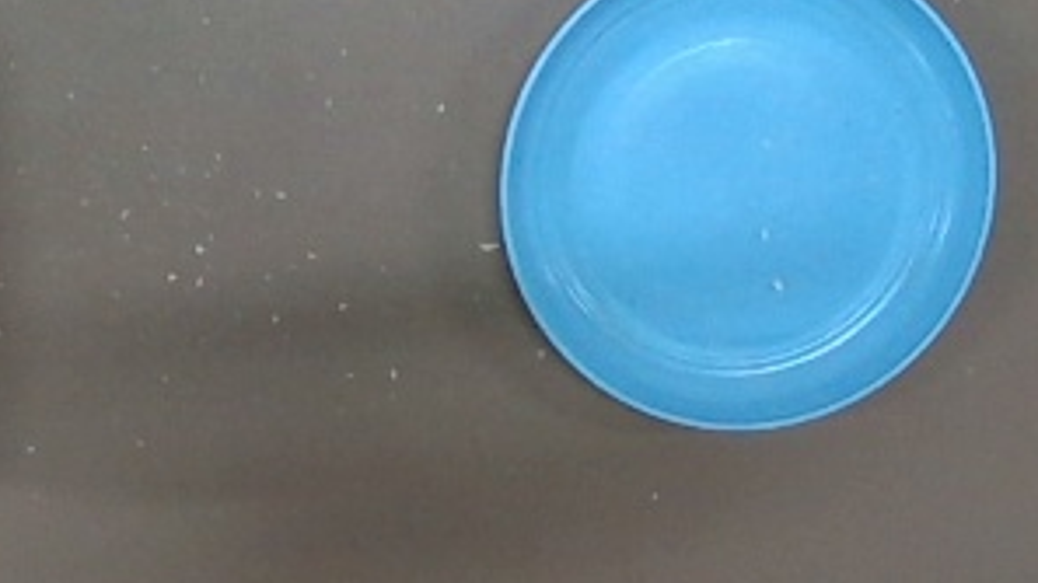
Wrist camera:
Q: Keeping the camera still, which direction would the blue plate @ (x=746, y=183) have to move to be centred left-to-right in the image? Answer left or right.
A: Left
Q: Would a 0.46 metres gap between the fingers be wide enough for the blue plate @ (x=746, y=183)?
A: Yes
